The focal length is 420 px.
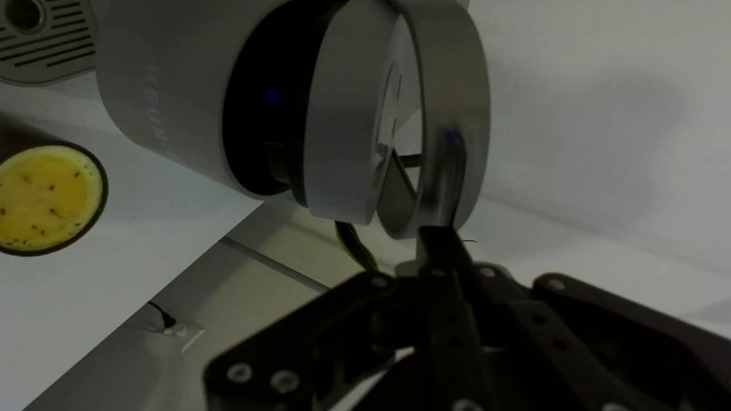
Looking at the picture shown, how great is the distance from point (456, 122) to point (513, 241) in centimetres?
88.0

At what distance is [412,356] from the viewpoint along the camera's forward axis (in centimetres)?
9.5

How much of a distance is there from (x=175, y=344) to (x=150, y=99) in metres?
1.036

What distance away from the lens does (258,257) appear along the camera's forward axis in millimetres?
825

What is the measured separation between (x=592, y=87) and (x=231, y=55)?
26.63 inches

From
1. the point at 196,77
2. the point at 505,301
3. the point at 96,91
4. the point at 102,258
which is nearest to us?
the point at 505,301

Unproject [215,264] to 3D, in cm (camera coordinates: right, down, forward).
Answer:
(-46.2, 17.5, 128.5)

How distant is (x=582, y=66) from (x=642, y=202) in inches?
11.14

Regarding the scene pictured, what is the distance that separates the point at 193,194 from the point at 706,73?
75.3 cm

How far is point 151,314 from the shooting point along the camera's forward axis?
3.616 ft

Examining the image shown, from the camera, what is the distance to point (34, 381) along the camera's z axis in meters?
0.488

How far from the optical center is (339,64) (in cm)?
18.0

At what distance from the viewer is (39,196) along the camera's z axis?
1.035ft

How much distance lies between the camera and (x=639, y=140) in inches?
27.58

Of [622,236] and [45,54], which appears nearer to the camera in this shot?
[45,54]

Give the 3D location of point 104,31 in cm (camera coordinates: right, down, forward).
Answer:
(-13.0, -8.8, 20.9)

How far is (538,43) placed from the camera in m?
0.688

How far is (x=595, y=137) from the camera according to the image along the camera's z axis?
0.736 metres

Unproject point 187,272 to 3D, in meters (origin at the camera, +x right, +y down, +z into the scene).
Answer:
(-0.531, 0.194, 1.251)

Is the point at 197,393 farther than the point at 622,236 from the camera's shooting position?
No

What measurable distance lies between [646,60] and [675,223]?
315 millimetres

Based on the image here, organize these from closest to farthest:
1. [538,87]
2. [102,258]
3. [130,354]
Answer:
[102,258]
[538,87]
[130,354]

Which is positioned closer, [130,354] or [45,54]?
[45,54]
